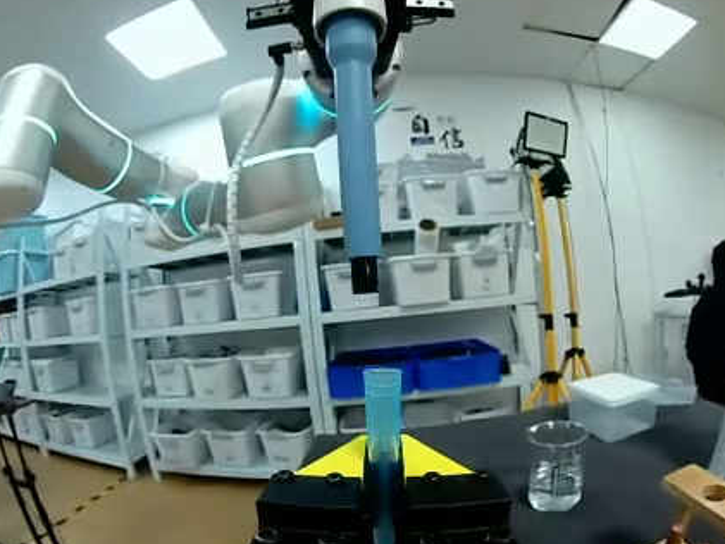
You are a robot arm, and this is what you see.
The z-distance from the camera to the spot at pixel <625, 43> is 1.68 metres.
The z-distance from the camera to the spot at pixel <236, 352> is 2.08 metres.
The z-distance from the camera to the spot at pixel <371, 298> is 1.81 metres.
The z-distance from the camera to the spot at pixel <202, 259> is 2.11 metres.
